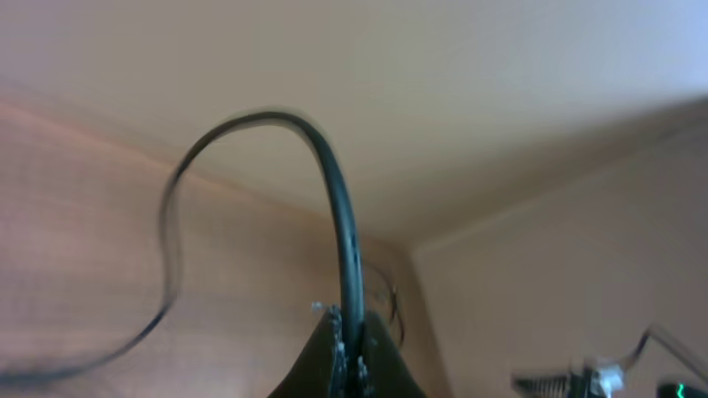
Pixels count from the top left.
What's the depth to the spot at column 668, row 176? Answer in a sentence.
The camera depth at the spot at column 668, row 176 is 711 millimetres.
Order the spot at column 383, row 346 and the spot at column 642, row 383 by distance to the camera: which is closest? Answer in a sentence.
Measured from the camera, the closer of the spot at column 383, row 346 and the spot at column 642, row 383 is the spot at column 383, row 346.
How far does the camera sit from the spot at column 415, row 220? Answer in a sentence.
The camera depth at the spot at column 415, row 220 is 847 millimetres.
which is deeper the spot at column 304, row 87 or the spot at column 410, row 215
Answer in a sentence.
As for the spot at column 304, row 87 and the spot at column 410, row 215, the farther away is the spot at column 410, row 215.
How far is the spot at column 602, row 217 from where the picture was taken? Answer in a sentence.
From where the picture was taken, the spot at column 602, row 217 is about 761 millimetres away.
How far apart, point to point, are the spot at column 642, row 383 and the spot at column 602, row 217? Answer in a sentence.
The spot at column 642, row 383 and the spot at column 602, row 217 sit about 319 millimetres from each other.
